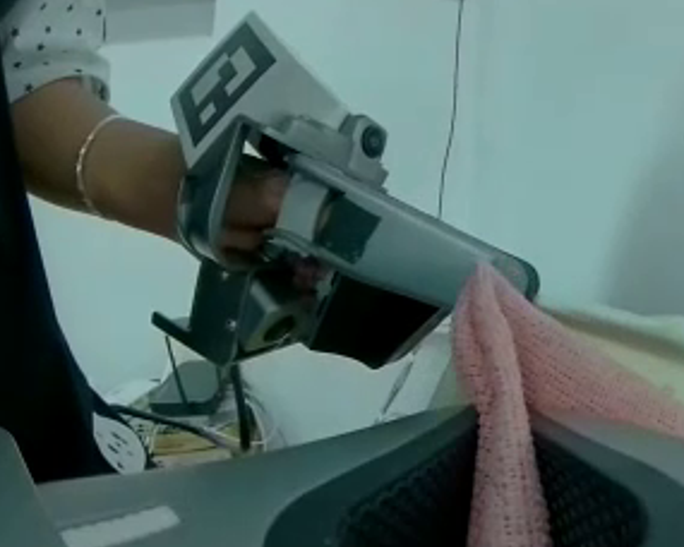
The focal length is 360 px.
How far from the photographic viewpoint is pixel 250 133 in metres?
0.156

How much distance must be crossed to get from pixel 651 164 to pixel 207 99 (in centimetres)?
56.1

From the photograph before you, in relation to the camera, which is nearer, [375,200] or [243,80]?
[375,200]

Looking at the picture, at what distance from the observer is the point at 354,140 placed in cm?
18.9

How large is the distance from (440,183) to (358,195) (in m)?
0.889

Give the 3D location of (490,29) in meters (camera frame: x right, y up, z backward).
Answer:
(0.363, 0.685, -0.817)

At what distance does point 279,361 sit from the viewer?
1.124 metres

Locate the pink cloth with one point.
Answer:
[531, 392]

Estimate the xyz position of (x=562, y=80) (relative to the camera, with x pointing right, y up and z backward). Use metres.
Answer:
(0.416, 0.395, -0.567)

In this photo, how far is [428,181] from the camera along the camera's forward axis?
0.959 m

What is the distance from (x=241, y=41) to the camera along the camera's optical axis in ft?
0.555

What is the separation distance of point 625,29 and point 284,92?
1.970 ft

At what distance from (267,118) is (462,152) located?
0.892m

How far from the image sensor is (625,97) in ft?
1.350

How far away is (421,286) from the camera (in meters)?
0.131

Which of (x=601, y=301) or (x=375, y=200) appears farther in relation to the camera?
(x=601, y=301)

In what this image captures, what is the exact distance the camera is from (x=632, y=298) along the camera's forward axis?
18.16 inches

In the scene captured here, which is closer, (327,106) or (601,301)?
(327,106)
